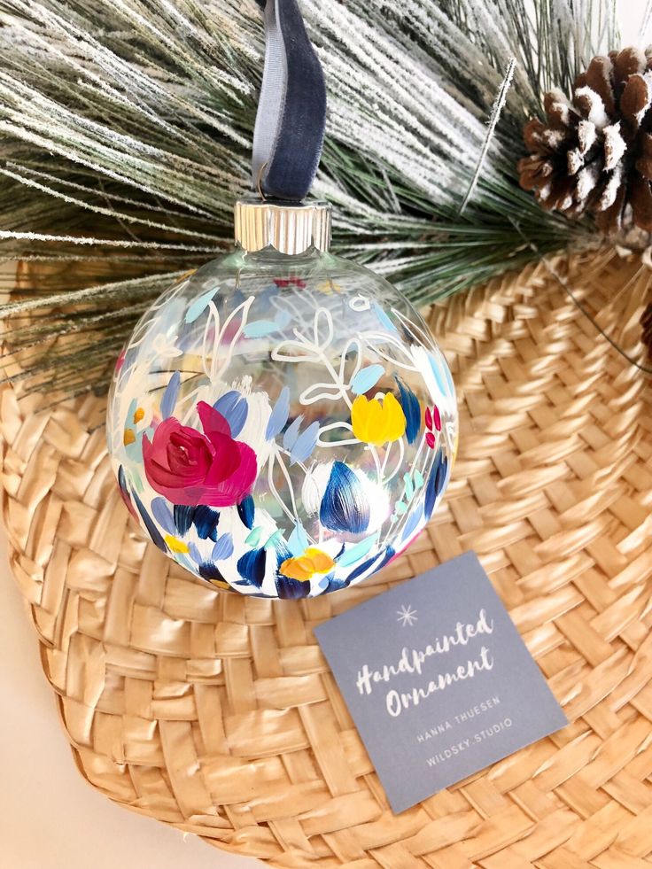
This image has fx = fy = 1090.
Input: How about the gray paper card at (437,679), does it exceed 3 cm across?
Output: Yes
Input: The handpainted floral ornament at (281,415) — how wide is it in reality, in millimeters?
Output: 76 mm
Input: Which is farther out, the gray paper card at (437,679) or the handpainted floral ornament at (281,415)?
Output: The gray paper card
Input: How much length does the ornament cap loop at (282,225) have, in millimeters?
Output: 21 mm
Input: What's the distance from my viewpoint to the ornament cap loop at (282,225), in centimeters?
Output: 24.2 cm
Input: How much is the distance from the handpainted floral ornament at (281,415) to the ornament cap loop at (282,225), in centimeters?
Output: 4.4 cm
